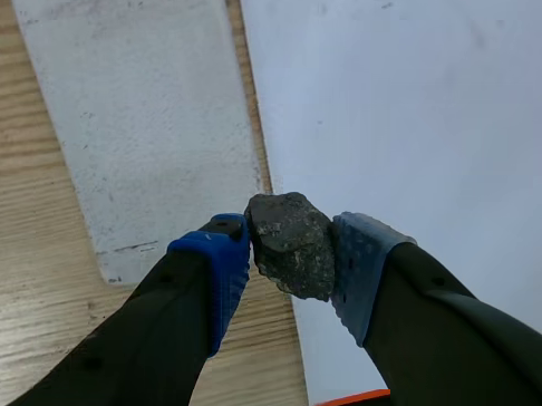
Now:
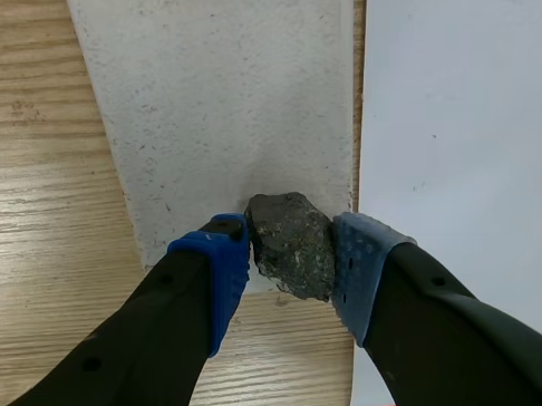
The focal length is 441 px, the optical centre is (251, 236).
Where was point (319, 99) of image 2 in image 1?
[217, 95]
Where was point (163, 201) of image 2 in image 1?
[106, 191]
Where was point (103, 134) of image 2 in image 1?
[58, 147]
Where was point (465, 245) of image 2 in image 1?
hidden
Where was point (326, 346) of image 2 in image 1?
[272, 335]
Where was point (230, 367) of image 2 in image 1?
hidden
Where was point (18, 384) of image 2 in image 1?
out of view
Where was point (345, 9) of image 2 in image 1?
[222, 27]
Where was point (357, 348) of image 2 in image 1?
[303, 334]
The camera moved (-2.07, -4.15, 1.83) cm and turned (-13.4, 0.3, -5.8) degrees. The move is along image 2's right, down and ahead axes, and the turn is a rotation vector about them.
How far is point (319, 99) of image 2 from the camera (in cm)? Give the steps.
Match in image 1: (217, 95)
Lens distortion: small
Without the rotation = (217, 95) rotated by (13.4, -0.3, 5.8) degrees = (232, -34)
Shift in y = -34 − 99 = -133 px
Pixels from centre = -34 − 236 = -270 px
Depth = (focal length × move down − pixels from centre × move ahead) ÷ shift = (441 × (-4.15) − (-270) × 1.83) ÷ (-133) = (-1830.15 − (-494.1)) ÷ (-133) = -1336.05 ÷ (-133) = 10.0 cm
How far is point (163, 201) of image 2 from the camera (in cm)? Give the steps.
Match in image 1: (106, 191)
Lens distortion: small
Without the rotation = (106, 191) rotated by (13.4, -0.3, 5.8) degrees = (106, 66)
Shift in y = 66 − 201 = -135 px
Pixels from centre = 66 − 236 = -170 px
Depth = (focal length × move down − pixels from centre × move ahead) ÷ shift = (441 × (-4.15) − (-170) × 1.83) ÷ (-135) = (-1830.15 − (-311.1)) ÷ (-135) = -1519.05 ÷ (-135) = 11.3 cm
